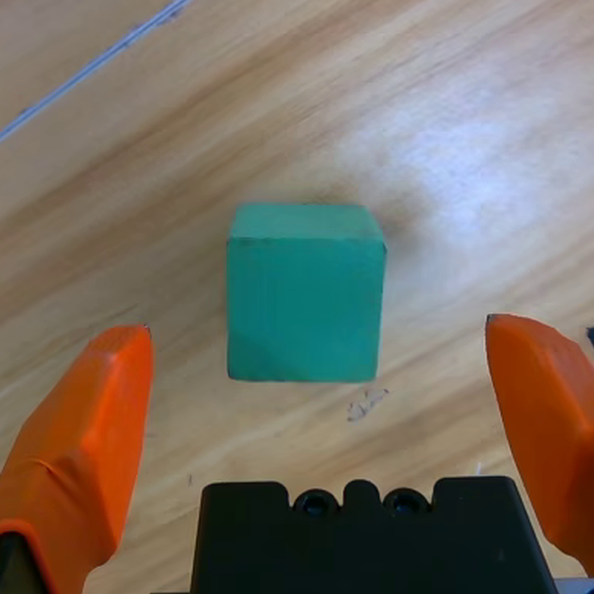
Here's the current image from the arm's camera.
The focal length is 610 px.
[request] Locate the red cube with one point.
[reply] not in frame
[request] the green cube how wide
[reply] 39 millimeters
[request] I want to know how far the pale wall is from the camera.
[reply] not in the image
